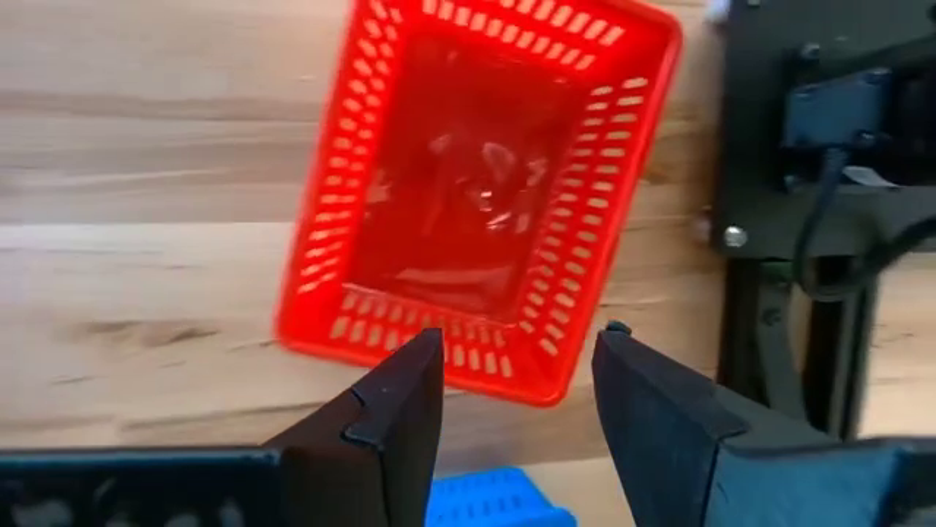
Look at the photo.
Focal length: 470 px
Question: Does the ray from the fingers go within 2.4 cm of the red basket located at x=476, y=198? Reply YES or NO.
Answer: YES

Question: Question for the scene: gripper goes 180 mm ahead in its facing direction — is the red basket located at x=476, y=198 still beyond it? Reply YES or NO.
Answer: NO

